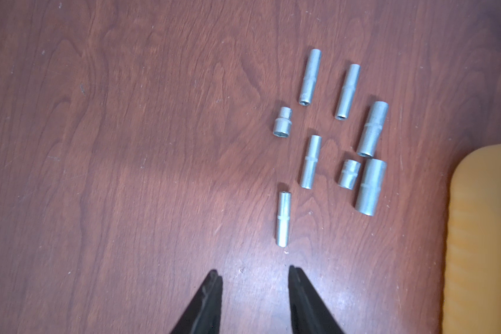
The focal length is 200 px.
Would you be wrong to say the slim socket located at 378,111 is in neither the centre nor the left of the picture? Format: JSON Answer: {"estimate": "no"}
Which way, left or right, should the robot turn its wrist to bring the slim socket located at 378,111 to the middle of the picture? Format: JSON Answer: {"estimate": "right"}
